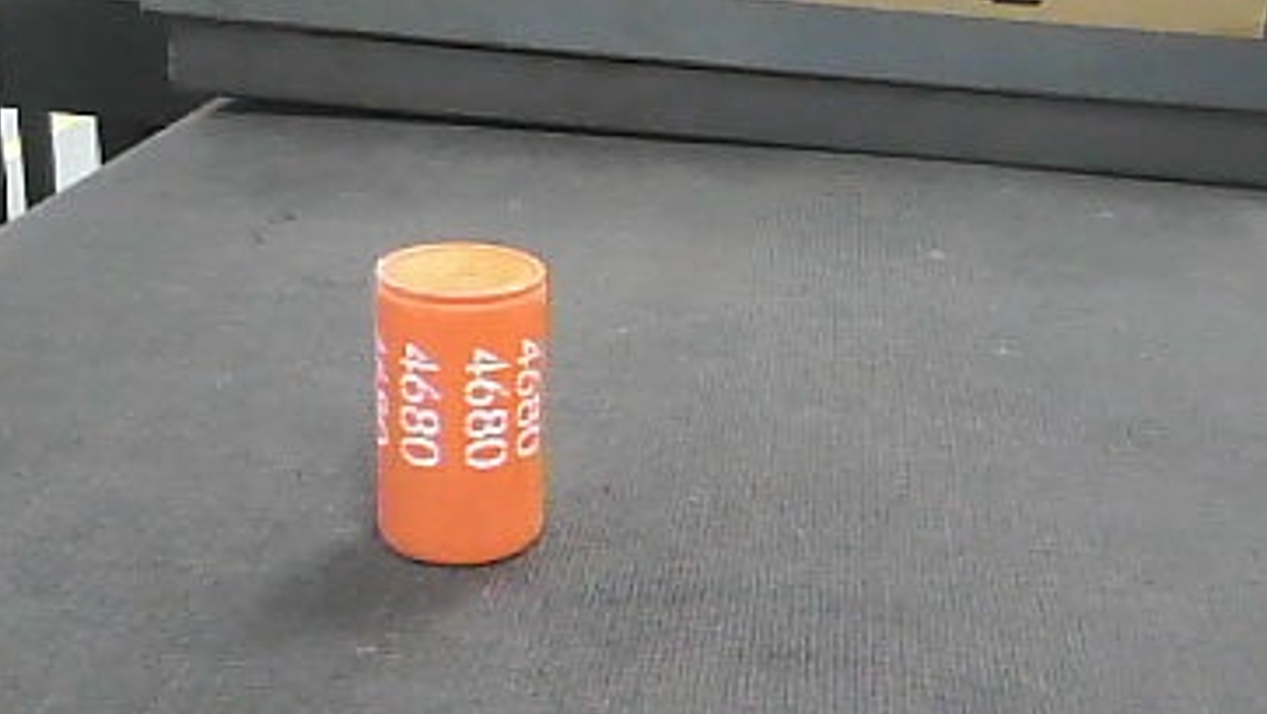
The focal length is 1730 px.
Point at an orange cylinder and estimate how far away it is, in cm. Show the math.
Location: (456, 306)
Opposite edges: (462, 243), (462, 561)
Apparent size = 561 - 243 = 318 px
Physical size: about 8.5 cm
Depth = focal length * physical size / apparent size = 1730 * 8.5 / 318 = 46.2 cm
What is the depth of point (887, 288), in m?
0.709
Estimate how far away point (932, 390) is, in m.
0.607
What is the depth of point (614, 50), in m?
0.886
